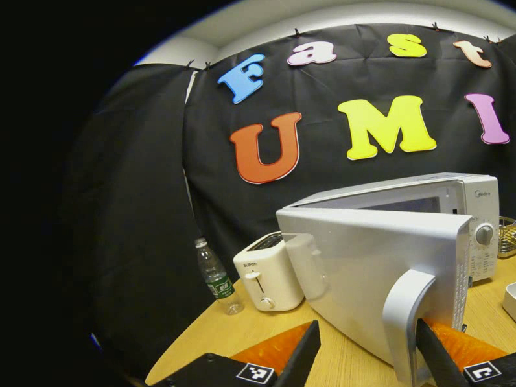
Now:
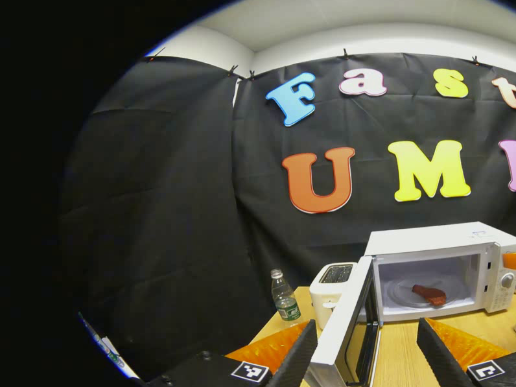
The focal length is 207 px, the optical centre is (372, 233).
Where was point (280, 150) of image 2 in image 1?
[228, 126]
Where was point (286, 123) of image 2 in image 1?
[235, 101]
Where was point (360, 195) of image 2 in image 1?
[310, 159]
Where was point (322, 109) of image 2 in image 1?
[270, 83]
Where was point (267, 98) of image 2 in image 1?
[219, 82]
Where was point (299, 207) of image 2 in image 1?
[247, 179]
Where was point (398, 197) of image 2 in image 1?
[351, 155]
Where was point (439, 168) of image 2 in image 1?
[397, 122]
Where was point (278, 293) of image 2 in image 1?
[206, 268]
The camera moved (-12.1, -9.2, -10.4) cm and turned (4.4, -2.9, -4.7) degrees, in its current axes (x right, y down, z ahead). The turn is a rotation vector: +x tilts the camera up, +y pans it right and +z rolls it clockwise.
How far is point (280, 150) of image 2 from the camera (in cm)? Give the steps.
In image 1: (228, 126)
Lens distortion: too large to triangulate
Depth by eye ~ 75.7 cm
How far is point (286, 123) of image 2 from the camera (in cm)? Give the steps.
In image 1: (235, 101)
Lens distortion: too large to triangulate
Depth by eye ~ 74.2 cm
